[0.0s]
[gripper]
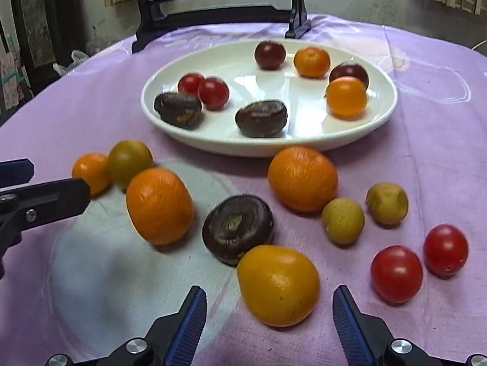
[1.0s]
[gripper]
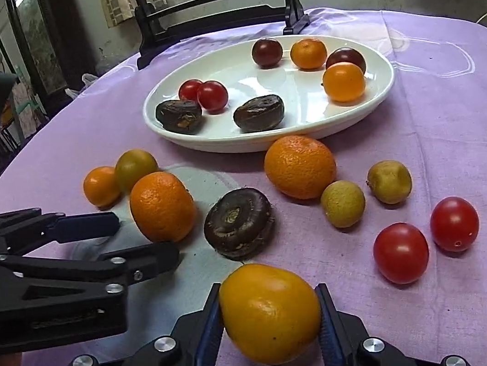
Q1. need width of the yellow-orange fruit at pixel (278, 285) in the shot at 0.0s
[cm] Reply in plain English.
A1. 4 cm or so.

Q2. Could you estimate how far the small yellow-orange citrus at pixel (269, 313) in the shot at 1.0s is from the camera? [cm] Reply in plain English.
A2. The camera is 9 cm from the small yellow-orange citrus at pixel (269, 313) in the shot at 1.0s.

